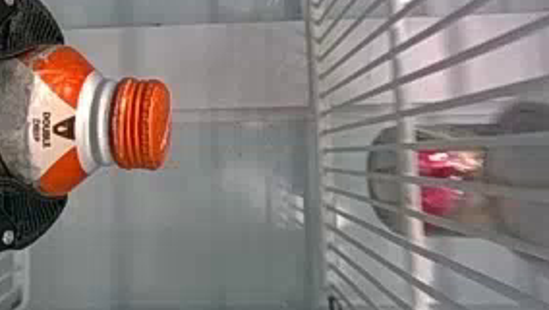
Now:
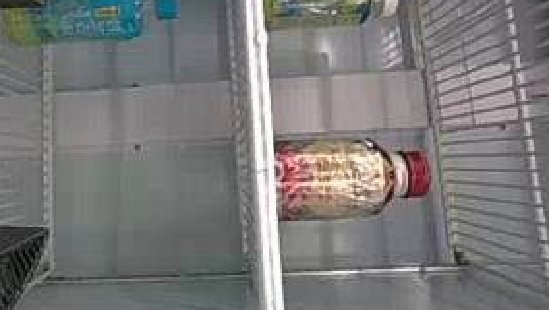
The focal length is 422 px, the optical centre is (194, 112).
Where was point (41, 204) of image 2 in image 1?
hidden
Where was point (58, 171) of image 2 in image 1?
hidden
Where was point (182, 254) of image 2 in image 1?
[226, 283]
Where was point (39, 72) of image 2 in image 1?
out of view
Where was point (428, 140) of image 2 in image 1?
out of view
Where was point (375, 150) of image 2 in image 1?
out of view
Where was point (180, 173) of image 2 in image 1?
[225, 158]
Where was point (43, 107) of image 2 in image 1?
hidden
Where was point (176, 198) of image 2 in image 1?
[219, 196]
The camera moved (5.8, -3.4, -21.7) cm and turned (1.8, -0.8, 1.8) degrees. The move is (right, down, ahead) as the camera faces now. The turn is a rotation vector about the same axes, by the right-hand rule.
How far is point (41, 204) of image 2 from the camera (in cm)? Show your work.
Match in image 1: hidden, so can't triangulate
Depth ≈ 62.0 cm
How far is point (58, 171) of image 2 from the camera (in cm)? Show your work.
Match in image 1: hidden, so can't triangulate
Depth ≈ 63.4 cm
